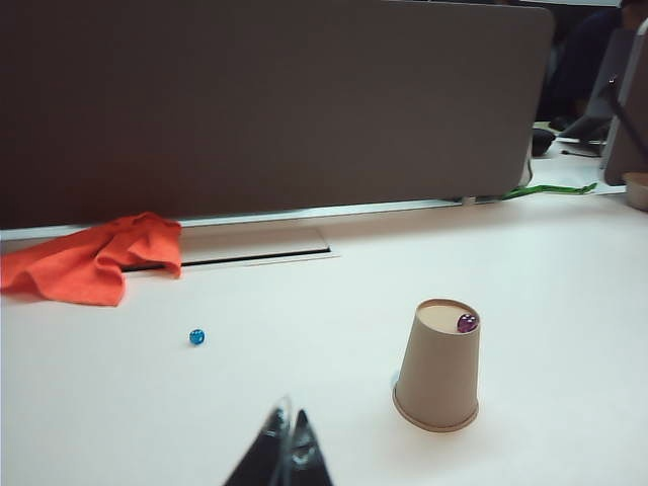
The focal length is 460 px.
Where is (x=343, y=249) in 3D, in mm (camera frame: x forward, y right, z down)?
(697, 17, 8)

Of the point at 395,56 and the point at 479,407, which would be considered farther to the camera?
the point at 395,56

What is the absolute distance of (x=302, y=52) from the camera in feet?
2.176

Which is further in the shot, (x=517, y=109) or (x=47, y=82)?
(x=517, y=109)

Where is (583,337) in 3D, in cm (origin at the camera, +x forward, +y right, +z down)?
(52.1, 28.3, 10.5)

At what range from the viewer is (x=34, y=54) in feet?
1.874

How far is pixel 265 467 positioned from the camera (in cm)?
8.0

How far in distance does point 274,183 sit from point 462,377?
0.468 m

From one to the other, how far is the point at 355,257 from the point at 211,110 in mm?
298

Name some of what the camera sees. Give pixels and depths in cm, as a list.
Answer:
- purple die [466, 322]: 36.8 cm
- paper cup [437, 368]: 37.2 cm

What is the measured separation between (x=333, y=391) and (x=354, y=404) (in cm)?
2.5

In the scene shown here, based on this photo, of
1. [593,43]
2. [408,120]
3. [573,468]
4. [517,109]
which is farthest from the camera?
[593,43]

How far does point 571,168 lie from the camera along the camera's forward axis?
114.7 cm

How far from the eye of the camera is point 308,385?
1.423ft

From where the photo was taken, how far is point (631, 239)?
0.775 metres

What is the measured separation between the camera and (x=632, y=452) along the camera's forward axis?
379mm

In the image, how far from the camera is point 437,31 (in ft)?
2.321

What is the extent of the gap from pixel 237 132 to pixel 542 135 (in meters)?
0.879
